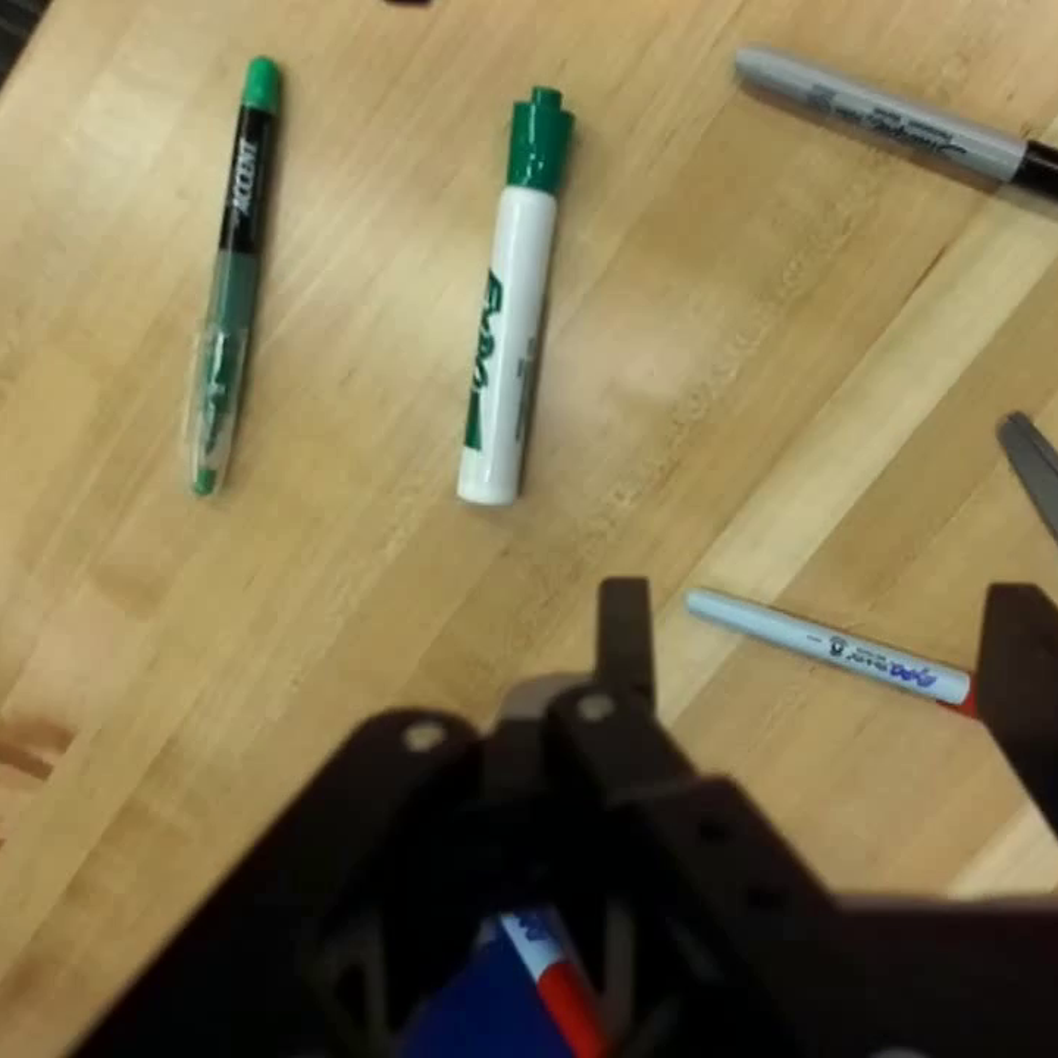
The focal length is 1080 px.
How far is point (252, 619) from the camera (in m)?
0.36
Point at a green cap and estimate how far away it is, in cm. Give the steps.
Pixel: (542, 119)
Edge pixels: (529, 187), (548, 89)
Span in the image = sqrt((548 - 529)^2 + (187 - 89)^2) = 100 px
True span ≈ 2.8 cm
Distance from the camera = focal length * true span / span in the image = 1080 * 2.8 / 100 = 30.2 cm
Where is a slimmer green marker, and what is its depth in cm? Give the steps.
Pixel: (241, 232)
Edge pixels: (198, 494), (272, 62)
Span in the image = sqrt((272 - 198)^2 + (494 - 62)^2) = 438 px
True span ≈ 13.5 cm
Distance from the camera = focal length * true span / span in the image = 1080 * 13.5 / 438 = 33.3 cm
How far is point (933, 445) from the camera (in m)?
0.33
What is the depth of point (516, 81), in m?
0.32
